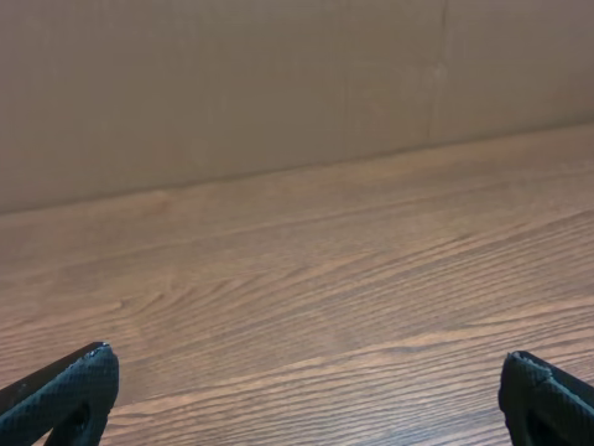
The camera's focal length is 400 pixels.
From the camera, how far is the brown cardboard wall at column 224, row 86, in m?
0.550m

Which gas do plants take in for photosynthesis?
Plants take in carbon dioxide for photosynthesis.

In this photo, does the point at column 100, row 83 lie less than 1m from the point the shot was taken from? (yes/no)
yes

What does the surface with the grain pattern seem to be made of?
It seems to be made of wood or a wood-look material.

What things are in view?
A wood-grain surface, a plain brown upright panel behind it, and two gripper fingers are in view.

Need depth of the point at column 309, row 311 from the camera. Answer in m.
0.359m

how far away is the brown cardboard wall at column 224, row 86 from the point at column 526, row 50
Answer in m.
0.470m

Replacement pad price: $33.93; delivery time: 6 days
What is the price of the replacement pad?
The replacement pad costs $33.93.

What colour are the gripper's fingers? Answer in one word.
Black

